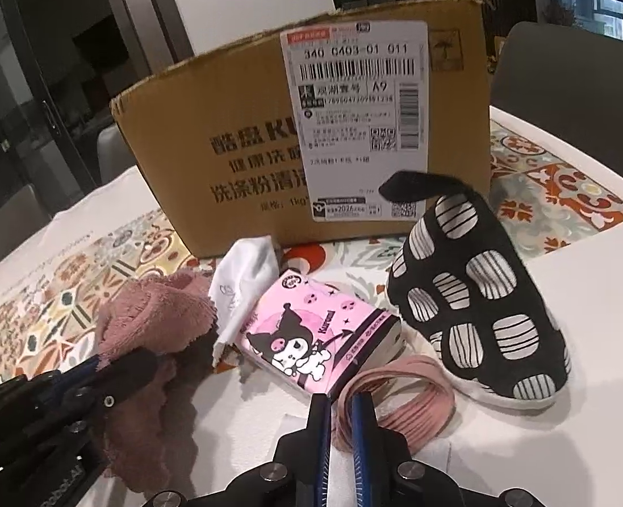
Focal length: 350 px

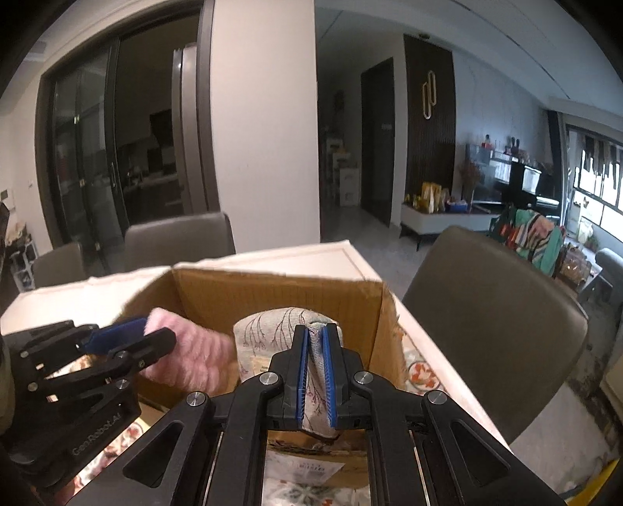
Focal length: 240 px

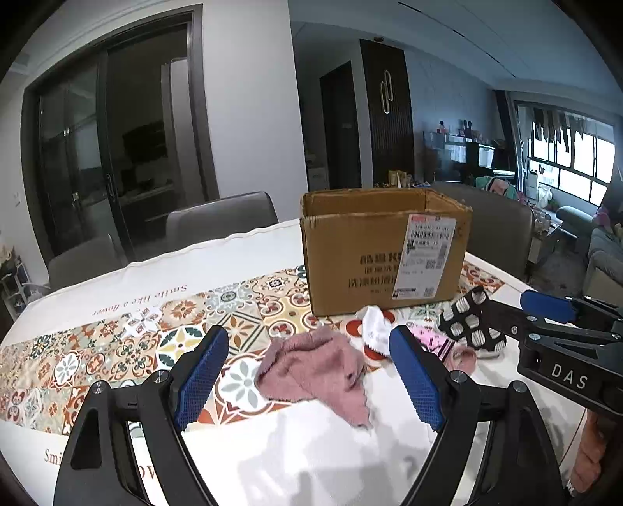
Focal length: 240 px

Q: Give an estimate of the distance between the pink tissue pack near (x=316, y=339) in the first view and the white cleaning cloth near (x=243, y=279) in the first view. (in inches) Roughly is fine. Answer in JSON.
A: {"answer_in": 3}
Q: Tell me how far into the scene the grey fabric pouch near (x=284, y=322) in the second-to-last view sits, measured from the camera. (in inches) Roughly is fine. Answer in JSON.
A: {"answer_in": 5}
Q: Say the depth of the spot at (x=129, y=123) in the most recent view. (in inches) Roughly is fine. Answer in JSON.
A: {"answer_in": 87}
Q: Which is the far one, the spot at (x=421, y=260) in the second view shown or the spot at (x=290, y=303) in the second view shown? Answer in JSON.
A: {"answer": "spot at (x=421, y=260) in the second view shown"}
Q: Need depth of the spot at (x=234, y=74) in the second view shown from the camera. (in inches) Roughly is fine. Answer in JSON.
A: {"answer_in": 36}
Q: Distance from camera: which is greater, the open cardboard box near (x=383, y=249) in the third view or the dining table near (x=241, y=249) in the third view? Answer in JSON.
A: {"answer": "dining table"}
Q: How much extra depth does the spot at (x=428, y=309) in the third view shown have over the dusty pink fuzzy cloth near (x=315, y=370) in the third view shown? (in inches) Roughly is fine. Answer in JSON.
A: {"answer_in": 4}
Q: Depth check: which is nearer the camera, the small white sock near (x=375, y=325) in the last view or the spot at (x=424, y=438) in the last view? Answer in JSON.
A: {"answer": "spot at (x=424, y=438) in the last view"}
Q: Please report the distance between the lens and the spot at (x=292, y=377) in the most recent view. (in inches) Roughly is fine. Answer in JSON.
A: {"answer_in": 9}
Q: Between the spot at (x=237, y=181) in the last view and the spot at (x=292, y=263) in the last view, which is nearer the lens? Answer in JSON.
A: {"answer": "spot at (x=292, y=263) in the last view"}
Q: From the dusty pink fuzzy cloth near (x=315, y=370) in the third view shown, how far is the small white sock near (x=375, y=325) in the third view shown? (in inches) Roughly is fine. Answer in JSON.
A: {"answer_in": 4}
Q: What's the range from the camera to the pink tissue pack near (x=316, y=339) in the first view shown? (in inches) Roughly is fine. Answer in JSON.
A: {"answer_in": 6}
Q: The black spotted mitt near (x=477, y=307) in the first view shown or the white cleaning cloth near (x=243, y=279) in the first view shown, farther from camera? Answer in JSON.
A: {"answer": "white cleaning cloth"}
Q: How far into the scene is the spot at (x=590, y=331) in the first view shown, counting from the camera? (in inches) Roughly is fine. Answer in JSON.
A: {"answer_in": 5}
